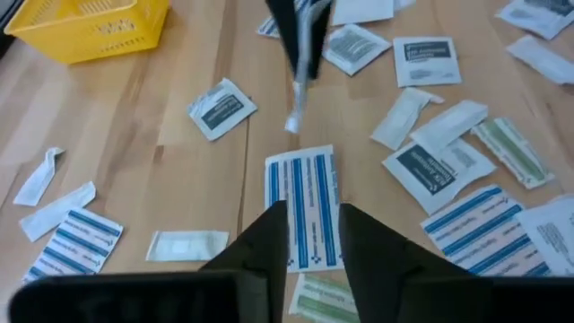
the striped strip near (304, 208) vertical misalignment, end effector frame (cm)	4.4 down
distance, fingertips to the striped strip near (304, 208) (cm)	9.7
